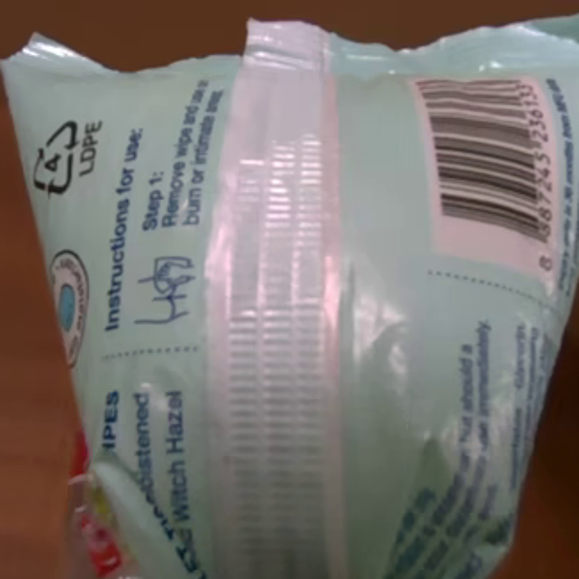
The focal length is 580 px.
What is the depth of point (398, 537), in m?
0.063
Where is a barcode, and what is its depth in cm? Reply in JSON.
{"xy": [494, 150], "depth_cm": 7.2}
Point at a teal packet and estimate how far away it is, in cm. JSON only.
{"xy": [316, 198], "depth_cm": 6.9}
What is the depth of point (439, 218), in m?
0.069
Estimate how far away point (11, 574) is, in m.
0.433
